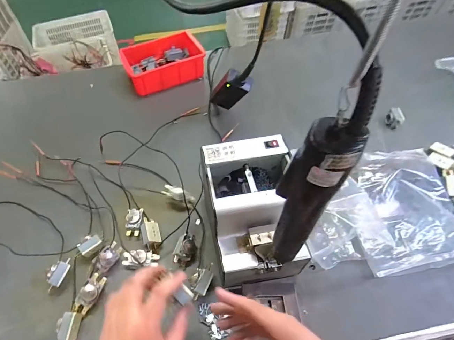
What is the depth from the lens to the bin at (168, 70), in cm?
71.6
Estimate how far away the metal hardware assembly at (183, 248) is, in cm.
45.6
